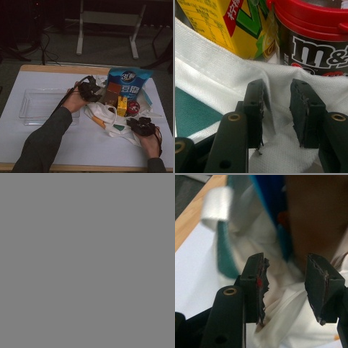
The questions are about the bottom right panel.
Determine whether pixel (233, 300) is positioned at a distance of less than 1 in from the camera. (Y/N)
N
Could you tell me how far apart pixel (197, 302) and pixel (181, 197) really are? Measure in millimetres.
1385 mm
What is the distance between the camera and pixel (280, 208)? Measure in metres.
0.147 m
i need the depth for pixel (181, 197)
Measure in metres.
1.357 m
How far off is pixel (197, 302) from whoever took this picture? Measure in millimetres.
253 mm
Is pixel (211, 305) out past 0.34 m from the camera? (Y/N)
N
